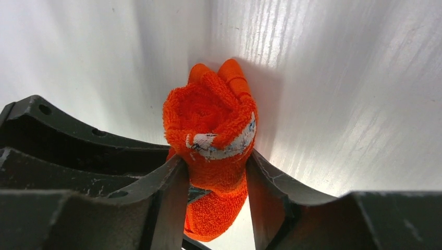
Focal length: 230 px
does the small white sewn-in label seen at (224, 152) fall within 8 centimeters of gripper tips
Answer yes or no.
Yes.
